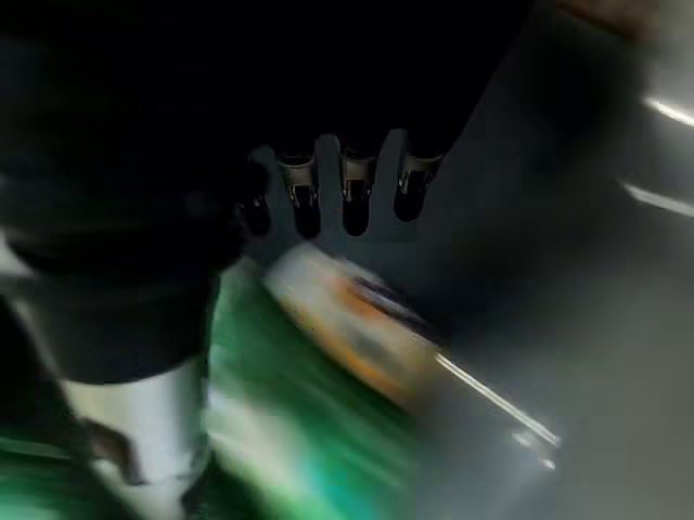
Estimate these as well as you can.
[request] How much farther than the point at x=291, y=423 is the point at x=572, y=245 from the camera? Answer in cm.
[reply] 8.0
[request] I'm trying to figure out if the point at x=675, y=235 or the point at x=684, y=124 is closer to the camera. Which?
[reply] point at x=675, y=235
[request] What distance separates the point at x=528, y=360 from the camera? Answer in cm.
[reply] 14.1
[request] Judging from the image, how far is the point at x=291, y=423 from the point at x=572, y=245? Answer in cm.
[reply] 17.2
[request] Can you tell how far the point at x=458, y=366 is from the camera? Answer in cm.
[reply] 16.1
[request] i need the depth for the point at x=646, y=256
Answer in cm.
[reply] 13.7
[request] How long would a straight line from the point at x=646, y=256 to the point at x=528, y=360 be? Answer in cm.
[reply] 6.3
